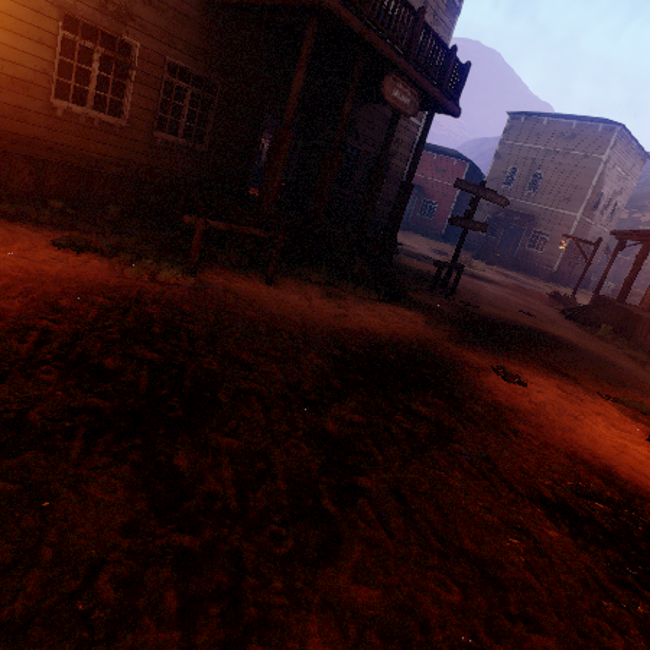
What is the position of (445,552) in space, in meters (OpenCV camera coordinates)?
(0.77, 1.44, 2.94)

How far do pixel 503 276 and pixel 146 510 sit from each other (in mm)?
27385

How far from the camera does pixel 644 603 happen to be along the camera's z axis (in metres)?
3.06

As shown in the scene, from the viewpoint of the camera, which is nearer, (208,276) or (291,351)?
(291,351)

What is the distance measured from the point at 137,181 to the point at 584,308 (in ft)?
52.2

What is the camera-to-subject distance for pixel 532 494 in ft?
13.0

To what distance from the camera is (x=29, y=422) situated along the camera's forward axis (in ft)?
9.57

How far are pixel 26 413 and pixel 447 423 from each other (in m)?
3.73

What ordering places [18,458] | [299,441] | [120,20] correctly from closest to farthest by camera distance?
1. [18,458]
2. [299,441]
3. [120,20]

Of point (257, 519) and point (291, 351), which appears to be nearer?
point (257, 519)

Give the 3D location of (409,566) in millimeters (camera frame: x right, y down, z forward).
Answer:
(500, 1430, 2736)

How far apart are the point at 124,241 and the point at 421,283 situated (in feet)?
29.1

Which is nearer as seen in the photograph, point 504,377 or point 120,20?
point 504,377

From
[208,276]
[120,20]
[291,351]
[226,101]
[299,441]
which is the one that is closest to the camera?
[299,441]

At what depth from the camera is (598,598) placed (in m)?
2.97

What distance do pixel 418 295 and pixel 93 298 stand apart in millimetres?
8047

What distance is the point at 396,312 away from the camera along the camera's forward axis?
9215 millimetres

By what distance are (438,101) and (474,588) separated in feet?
37.4

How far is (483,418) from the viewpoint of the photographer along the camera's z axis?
5.28m

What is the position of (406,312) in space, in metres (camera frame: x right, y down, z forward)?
(1.67, -0.25, 9.44)

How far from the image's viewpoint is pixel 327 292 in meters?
9.03

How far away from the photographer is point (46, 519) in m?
2.29

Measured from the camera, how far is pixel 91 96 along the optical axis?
27.9ft
